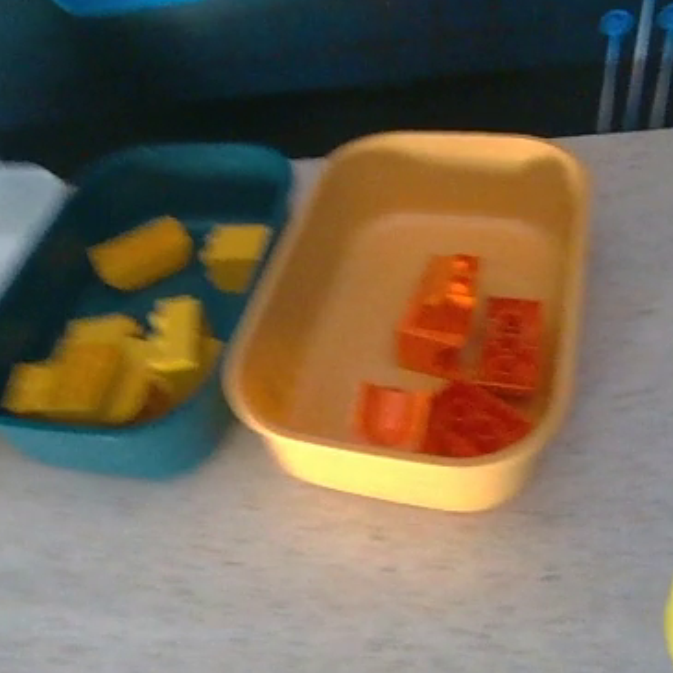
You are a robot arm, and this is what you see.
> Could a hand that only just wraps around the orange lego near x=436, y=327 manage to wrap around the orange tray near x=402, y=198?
No
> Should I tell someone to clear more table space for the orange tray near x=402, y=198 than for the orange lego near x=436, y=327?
Yes
